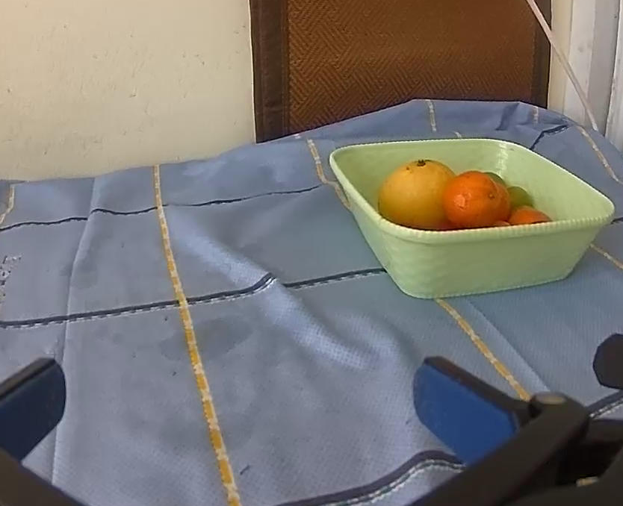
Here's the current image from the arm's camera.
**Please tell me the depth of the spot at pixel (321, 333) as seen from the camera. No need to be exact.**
302 millimetres.

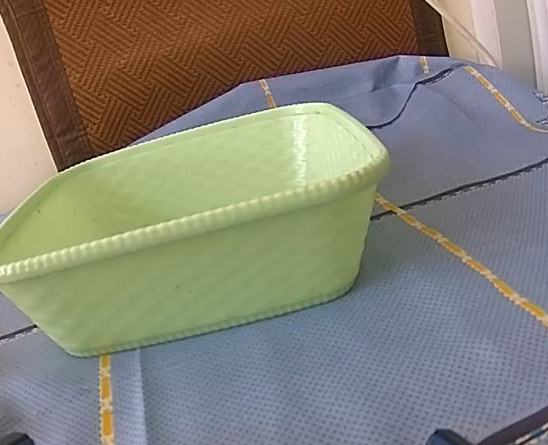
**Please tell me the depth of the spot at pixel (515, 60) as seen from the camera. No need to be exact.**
537 millimetres.

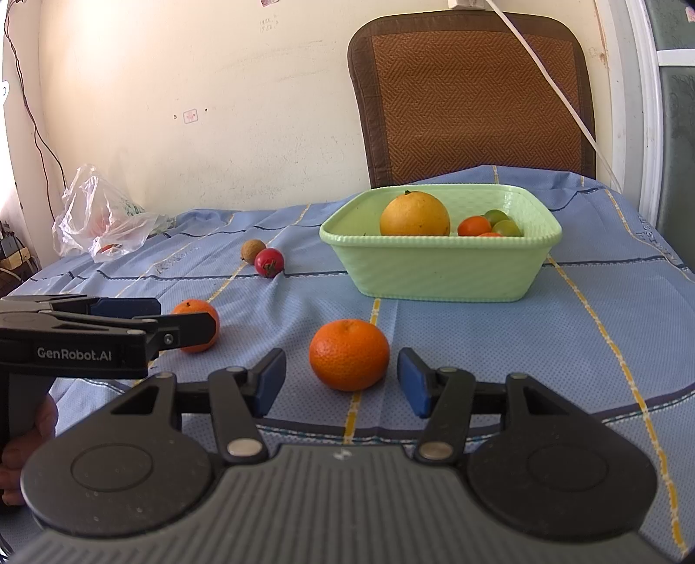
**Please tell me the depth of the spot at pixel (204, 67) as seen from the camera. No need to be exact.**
459 millimetres.

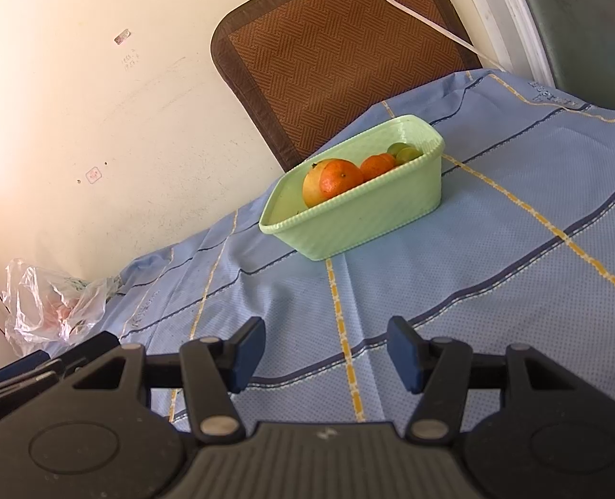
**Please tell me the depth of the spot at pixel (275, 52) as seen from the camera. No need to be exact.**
480 millimetres.

